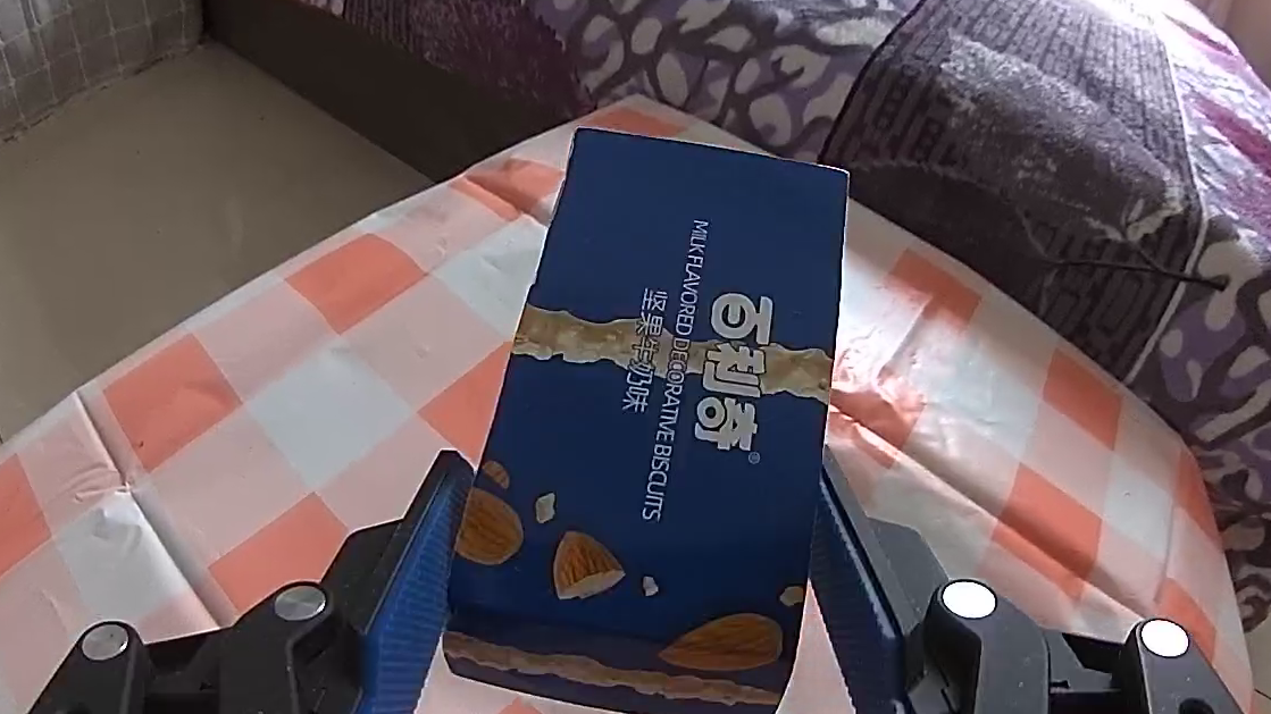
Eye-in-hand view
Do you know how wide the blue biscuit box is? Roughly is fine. Something like 5 centimeters.
